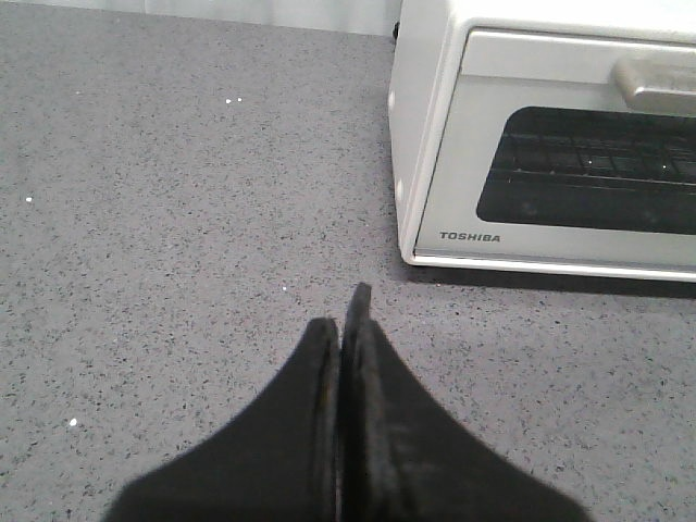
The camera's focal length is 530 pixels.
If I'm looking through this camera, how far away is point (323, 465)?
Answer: 7.1 cm
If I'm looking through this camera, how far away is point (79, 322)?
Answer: 35.0 cm
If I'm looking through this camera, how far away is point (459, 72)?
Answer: 26.9 cm
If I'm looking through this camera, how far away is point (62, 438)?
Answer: 29.7 cm
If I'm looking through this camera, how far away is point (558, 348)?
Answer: 36.3 cm
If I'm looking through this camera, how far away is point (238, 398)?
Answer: 32.1 cm
